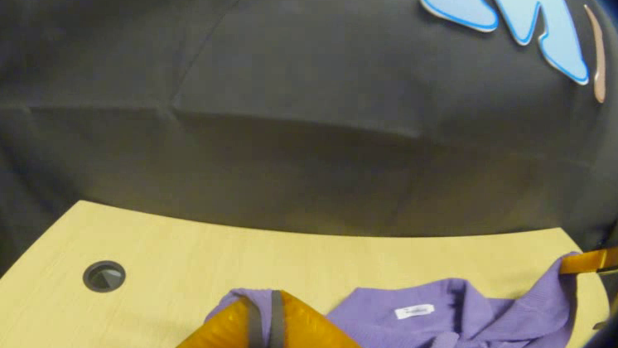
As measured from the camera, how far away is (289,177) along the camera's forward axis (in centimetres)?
37.6

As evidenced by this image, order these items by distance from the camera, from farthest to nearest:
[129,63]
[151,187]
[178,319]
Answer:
[151,187], [129,63], [178,319]

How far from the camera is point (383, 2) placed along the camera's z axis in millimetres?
281

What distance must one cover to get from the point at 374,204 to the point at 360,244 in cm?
8.1

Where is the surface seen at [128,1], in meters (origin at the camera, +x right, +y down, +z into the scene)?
(-0.249, -0.296, 0.240)

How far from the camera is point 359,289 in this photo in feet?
1.02

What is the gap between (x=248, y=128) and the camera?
1.109 feet

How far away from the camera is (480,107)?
0.33m

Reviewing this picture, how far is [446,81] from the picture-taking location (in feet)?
1.07

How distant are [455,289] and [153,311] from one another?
402 millimetres

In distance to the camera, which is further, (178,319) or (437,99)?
(437,99)

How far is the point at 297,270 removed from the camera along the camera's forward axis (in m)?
0.35

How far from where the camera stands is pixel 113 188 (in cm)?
37.6

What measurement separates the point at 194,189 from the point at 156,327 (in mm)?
242

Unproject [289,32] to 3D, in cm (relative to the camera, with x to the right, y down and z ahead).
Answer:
(-1.7, -20.2, 29.0)

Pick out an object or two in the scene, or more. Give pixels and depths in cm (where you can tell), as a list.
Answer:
- purple ribbed-knit garment (464, 340)
- pale wood-grain bench (150, 282): 26.3 cm

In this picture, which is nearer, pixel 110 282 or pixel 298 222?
pixel 110 282

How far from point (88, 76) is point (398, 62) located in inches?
18.44
